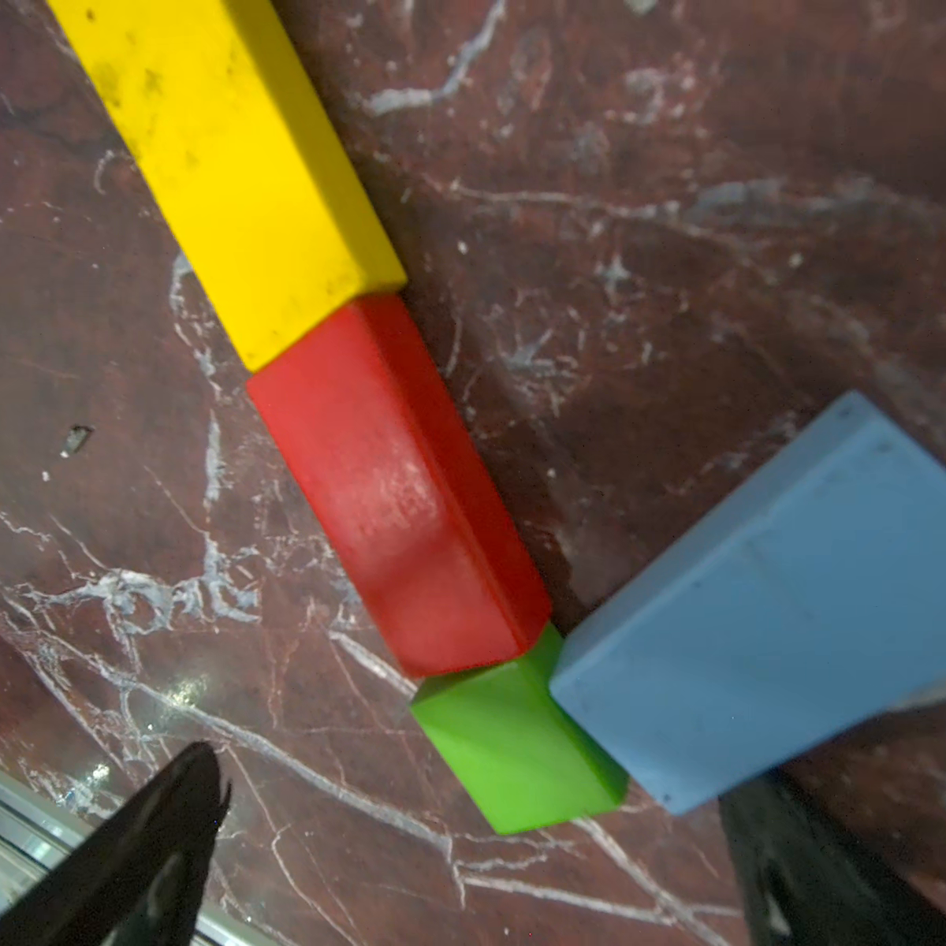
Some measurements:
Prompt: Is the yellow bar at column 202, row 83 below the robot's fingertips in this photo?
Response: no

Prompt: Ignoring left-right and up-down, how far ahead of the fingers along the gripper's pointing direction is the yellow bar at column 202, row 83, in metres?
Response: 0.032 m

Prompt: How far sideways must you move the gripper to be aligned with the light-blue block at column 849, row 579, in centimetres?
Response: right by 4.7 cm

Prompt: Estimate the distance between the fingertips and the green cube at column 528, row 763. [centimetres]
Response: 1.1 cm

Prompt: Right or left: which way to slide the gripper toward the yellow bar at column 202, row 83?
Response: left

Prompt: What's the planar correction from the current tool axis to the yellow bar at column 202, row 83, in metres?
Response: left by 0.041 m, up by 0.100 m

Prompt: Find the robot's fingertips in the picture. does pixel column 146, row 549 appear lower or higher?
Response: higher

